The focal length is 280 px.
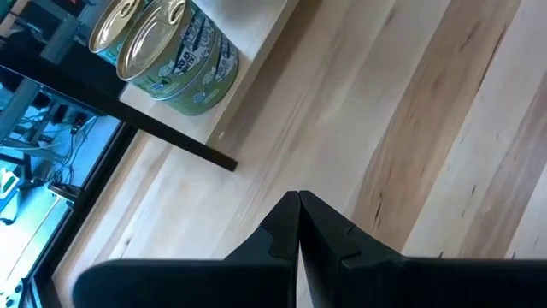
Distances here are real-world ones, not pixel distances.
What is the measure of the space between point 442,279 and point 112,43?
1.011ft

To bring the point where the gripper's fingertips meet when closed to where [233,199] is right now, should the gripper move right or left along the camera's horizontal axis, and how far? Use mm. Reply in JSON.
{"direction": "left", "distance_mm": 48}

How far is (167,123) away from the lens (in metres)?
0.275

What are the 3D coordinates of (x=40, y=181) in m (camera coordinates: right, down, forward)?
(-2.170, 0.232, 2.533)

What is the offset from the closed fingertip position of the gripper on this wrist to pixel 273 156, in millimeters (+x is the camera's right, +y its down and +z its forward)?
(-11, -19, 138)

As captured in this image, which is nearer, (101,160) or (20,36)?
(101,160)

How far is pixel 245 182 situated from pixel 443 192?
155 mm

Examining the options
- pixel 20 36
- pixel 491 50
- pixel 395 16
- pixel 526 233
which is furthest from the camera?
pixel 20 36

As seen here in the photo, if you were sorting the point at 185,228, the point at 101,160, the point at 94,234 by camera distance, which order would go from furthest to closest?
the point at 101,160
the point at 94,234
the point at 185,228

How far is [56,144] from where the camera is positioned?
8.932 ft

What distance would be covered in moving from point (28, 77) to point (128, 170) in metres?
0.243

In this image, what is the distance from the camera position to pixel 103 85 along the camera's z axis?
2.354 meters

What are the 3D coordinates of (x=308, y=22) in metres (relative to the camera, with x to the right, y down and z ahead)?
(0.034, -0.140, 0.289)

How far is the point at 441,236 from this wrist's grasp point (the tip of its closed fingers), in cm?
10.6

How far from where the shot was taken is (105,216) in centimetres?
35.3

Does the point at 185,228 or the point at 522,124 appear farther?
the point at 185,228

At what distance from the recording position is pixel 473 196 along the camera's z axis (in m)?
0.160

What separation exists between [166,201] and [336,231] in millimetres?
269

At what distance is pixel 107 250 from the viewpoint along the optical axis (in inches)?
12.81

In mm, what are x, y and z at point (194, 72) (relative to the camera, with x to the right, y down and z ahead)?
(-62, -65, 213)

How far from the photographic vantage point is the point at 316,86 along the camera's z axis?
25.2 cm

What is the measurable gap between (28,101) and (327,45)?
2.949 m

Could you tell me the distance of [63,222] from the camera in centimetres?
36.6

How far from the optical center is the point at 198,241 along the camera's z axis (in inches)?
10.17

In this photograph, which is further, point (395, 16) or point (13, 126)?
point (13, 126)

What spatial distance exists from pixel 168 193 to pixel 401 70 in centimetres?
25.7

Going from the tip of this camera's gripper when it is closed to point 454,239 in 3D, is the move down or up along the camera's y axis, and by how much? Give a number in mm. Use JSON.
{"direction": "down", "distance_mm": 28}
